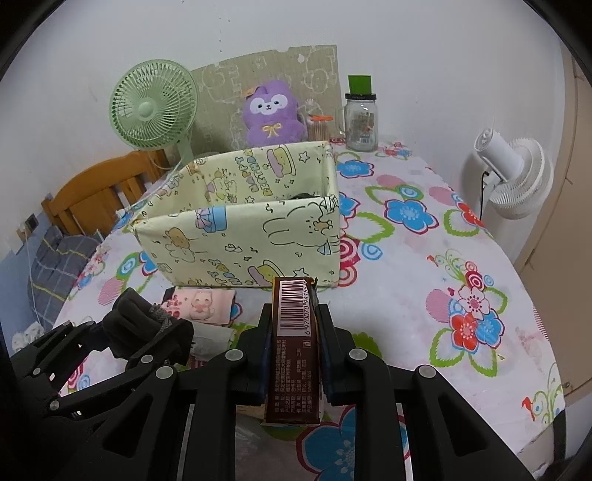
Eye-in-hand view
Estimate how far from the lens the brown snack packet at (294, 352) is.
about 3 inches

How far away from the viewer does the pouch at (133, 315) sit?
about 4 inches

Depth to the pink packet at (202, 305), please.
about 8 inches

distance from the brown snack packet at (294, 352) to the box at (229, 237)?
about 5 inches

